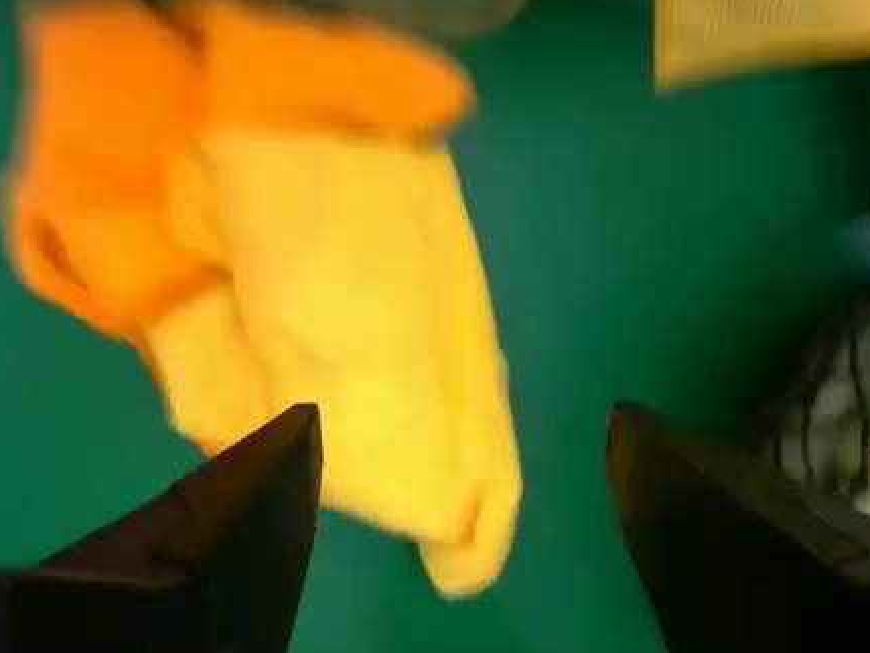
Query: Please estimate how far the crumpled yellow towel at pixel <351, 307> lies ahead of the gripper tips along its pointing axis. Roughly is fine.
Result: Approximately 15 centimetres
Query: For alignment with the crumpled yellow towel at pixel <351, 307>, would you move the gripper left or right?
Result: Left
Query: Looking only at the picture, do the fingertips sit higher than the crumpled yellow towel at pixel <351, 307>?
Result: No
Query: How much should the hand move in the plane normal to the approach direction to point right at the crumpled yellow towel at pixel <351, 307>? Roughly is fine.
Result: Left by 3 centimetres and down by 3 centimetres
